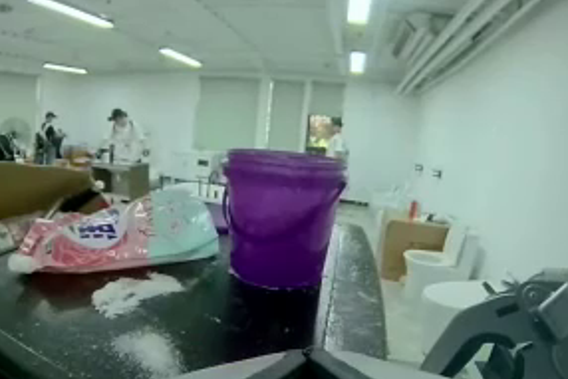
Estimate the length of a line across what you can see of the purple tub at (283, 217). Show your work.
Physical size ≈ 13.8 cm
Opposite edges: (225, 220), (334, 220)
Size in the image = 334 − 225 = 109 px
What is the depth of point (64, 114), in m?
4.540
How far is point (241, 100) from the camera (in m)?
4.816
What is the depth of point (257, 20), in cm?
361.3
